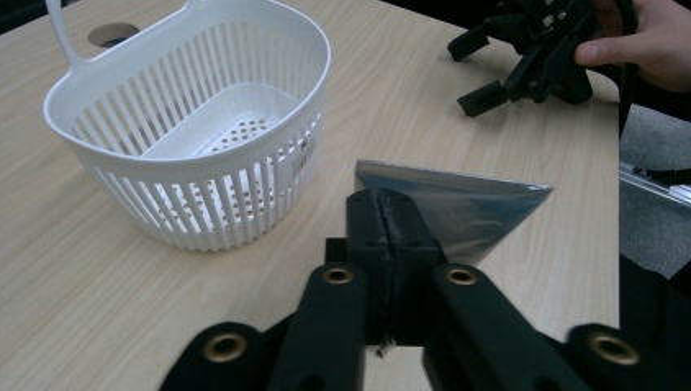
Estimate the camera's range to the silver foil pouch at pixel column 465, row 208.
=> 98 mm or so.
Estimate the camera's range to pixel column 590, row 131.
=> 356 mm or so.
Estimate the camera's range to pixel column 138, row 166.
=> 156 mm or so.
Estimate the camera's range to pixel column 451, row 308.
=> 64 mm or so.
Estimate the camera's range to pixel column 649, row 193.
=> 1187 mm or so.
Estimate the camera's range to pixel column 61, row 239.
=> 234 mm or so.
